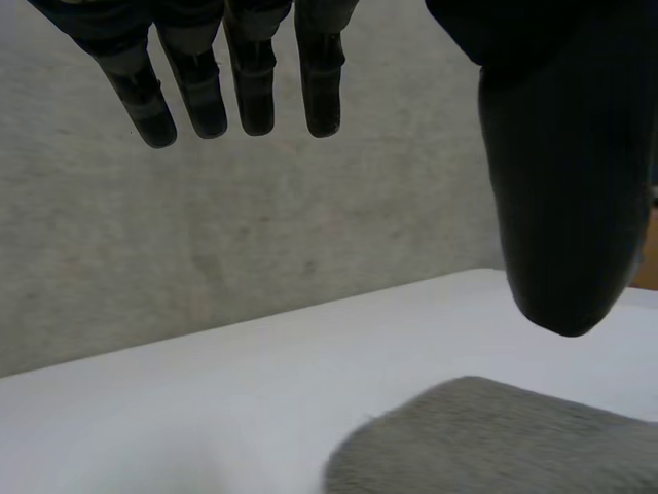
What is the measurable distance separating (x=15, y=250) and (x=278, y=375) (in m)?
0.39

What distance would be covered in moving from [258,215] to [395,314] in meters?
0.28

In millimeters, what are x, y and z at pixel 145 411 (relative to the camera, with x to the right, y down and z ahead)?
(-187, 163, 406)

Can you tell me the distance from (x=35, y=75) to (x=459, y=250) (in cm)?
82.3

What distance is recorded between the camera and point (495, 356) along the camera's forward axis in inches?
19.53

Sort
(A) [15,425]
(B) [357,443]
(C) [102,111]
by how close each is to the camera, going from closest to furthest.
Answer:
1. (B) [357,443]
2. (A) [15,425]
3. (C) [102,111]

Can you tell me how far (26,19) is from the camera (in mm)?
518

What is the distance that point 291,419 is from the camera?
369 millimetres

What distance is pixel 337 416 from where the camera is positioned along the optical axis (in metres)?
0.37

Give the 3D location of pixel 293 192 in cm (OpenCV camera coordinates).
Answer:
(-6.5, -10.2, 71.6)

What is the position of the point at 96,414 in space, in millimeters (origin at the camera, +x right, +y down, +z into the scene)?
(-239, 167, 409)

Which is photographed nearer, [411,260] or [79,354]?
[79,354]

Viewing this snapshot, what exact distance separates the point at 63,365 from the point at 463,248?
2.597 ft

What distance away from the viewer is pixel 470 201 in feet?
3.05

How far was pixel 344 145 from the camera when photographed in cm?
75.8

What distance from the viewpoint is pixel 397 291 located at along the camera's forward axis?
2.624ft

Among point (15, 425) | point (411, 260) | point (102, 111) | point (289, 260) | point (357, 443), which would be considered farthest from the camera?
point (411, 260)

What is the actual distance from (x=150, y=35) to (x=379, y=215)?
1.611 ft

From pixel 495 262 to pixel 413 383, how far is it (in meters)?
0.65

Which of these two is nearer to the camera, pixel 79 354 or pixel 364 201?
pixel 79 354

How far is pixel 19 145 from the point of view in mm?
523

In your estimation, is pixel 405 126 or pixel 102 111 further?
pixel 405 126

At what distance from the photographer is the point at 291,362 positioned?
0.50m
